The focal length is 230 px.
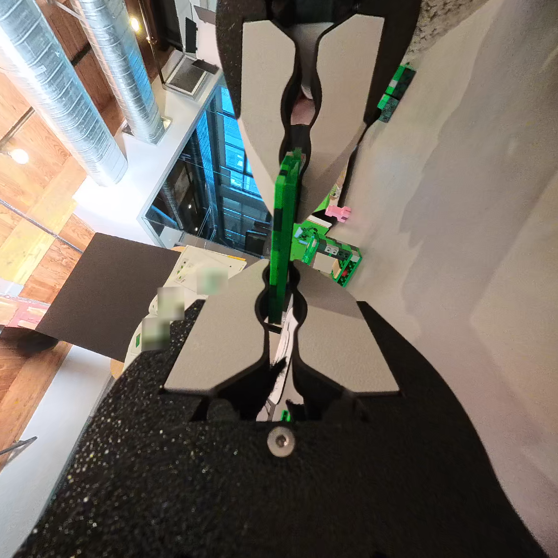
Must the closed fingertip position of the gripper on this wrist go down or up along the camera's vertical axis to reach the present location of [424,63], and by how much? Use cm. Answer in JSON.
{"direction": "up", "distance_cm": 27.9}

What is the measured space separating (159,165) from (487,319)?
11.823 ft

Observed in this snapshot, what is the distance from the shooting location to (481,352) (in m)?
0.115

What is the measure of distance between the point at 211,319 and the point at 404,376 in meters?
0.065

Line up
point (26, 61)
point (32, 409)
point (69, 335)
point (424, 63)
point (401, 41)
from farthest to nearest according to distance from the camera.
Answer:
point (32, 409) > point (26, 61) > point (69, 335) > point (424, 63) > point (401, 41)

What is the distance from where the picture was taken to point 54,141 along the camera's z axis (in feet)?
8.475

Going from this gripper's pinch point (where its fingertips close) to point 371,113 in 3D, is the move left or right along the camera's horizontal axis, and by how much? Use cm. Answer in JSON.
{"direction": "right", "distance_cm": 4.3}

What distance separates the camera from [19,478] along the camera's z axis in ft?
9.487

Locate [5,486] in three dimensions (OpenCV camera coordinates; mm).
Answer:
(-3319, 2528, 2846)

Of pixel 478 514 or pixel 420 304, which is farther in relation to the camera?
pixel 420 304

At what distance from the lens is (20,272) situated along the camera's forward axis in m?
2.383

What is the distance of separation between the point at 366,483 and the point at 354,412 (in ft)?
0.060

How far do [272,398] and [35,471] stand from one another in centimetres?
446.8

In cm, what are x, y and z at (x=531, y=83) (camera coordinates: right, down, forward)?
(15.0, -11.6, 13.9)

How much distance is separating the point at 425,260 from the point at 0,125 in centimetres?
349.0

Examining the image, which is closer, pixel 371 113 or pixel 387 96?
pixel 371 113

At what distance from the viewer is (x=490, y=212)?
0.449 feet

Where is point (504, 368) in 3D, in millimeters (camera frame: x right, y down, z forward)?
(100, 40, 104)

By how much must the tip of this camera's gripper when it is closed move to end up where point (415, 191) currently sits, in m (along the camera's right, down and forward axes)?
(0.131, -0.075, 0.082)

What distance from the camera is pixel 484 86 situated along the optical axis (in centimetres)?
17.8

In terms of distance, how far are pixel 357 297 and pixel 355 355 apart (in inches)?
8.21

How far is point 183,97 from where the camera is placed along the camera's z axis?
333.9cm

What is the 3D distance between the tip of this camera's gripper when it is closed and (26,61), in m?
2.662

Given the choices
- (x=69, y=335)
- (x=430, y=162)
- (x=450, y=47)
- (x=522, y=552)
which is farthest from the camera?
(x=69, y=335)

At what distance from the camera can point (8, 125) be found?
7.045ft

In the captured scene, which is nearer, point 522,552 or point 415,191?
point 522,552

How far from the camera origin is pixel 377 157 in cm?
36.6
